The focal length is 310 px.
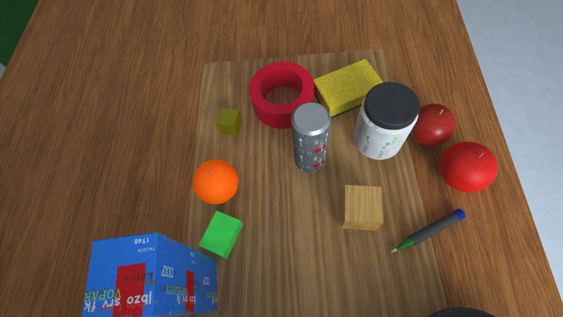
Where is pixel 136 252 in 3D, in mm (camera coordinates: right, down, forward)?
(-130, 84, 277)

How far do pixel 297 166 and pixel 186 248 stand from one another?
0.760ft

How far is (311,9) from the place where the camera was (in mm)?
687

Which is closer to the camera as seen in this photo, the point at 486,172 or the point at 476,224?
the point at 486,172

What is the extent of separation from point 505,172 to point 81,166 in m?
0.724

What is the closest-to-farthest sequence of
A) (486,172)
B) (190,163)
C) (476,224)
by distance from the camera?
(486,172)
(476,224)
(190,163)

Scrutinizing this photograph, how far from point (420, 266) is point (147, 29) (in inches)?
28.34

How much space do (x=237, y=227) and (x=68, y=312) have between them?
276mm

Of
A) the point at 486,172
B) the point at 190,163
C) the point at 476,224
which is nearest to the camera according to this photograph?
the point at 486,172

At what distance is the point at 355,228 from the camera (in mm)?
467

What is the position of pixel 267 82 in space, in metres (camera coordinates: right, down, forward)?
(-0.025, -0.141, 0.574)

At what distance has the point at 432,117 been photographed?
477mm

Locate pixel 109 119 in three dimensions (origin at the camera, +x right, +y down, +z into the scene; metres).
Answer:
(-0.335, -0.076, 0.600)

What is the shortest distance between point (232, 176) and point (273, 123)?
13.2 centimetres

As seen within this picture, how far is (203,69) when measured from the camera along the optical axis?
25.00 inches

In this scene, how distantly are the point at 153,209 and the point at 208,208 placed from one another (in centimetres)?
9.4

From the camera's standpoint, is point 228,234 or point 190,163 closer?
point 228,234

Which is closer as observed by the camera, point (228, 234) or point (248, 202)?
point (228, 234)

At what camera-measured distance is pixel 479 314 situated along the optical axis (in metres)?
0.375

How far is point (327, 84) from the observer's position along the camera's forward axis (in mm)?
552

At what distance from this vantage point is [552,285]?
0.424 m

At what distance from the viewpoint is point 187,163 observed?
0.546m

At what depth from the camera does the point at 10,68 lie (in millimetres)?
678
